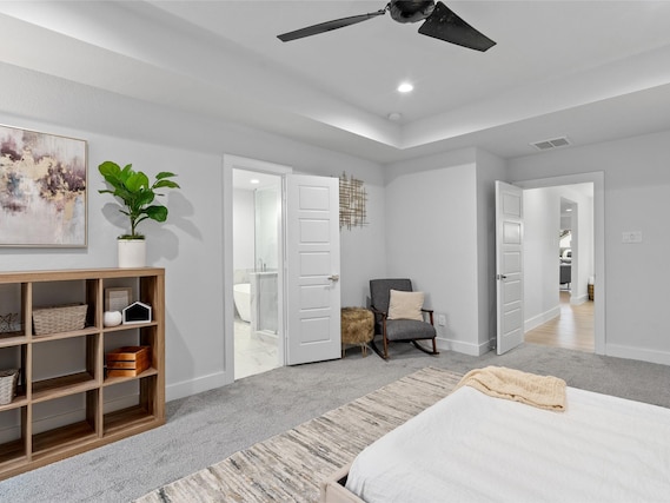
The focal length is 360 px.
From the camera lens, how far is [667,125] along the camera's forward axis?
362 centimetres

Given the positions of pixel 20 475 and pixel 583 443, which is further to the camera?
pixel 20 475

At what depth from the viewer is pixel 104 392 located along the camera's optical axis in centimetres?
280

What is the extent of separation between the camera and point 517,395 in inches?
71.9

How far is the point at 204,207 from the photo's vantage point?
3.35 m

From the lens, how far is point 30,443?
7.05 ft

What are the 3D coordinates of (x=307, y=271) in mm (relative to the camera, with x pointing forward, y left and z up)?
(4094, 302, -224)

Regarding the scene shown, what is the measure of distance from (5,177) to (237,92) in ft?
5.42

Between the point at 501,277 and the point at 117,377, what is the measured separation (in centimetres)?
396

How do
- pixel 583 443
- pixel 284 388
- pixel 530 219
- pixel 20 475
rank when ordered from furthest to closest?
pixel 530 219, pixel 284 388, pixel 20 475, pixel 583 443

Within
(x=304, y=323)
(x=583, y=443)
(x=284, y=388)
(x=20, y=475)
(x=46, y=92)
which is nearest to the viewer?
(x=583, y=443)

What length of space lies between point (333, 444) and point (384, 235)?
11.0 ft

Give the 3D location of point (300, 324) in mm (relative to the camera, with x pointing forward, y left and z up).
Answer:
(4044, 377, -809)

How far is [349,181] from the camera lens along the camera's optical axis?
4.76m

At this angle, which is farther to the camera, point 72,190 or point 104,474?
point 72,190

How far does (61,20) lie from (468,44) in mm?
2347

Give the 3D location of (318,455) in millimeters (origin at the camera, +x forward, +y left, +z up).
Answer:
(2226, 100, -1244)

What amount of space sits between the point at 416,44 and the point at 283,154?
70.5 inches

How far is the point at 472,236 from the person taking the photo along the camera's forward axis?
434cm

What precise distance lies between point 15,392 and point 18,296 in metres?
0.61

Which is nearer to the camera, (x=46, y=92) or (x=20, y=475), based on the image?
(x=20, y=475)

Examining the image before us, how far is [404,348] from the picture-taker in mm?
4646

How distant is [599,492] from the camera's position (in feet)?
3.65
